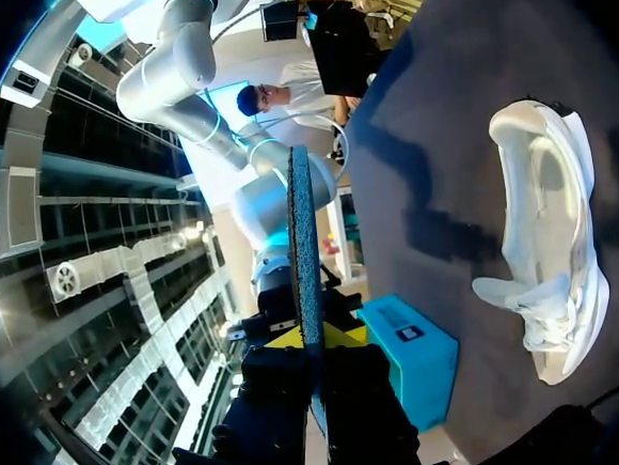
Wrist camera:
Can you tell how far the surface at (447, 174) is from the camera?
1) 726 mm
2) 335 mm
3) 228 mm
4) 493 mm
2
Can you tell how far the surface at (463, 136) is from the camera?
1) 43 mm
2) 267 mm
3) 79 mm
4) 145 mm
2
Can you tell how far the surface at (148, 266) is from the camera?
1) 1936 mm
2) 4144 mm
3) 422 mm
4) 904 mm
2
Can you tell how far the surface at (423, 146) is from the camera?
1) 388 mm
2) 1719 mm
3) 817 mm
1
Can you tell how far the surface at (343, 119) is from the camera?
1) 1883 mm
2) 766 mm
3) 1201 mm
3
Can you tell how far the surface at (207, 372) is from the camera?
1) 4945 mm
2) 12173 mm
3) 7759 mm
1
